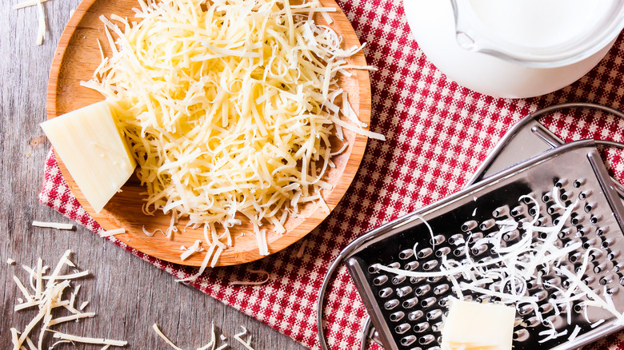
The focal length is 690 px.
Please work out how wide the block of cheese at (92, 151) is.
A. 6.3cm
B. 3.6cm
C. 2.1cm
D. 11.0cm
B.
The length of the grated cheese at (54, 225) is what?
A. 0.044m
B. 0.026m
B.
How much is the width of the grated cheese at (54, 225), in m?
0.004m
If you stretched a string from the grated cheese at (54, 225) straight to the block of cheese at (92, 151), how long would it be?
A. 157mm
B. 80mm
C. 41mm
B.
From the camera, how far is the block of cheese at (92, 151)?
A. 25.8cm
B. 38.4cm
B.
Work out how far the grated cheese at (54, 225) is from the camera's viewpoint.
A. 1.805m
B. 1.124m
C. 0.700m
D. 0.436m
D.
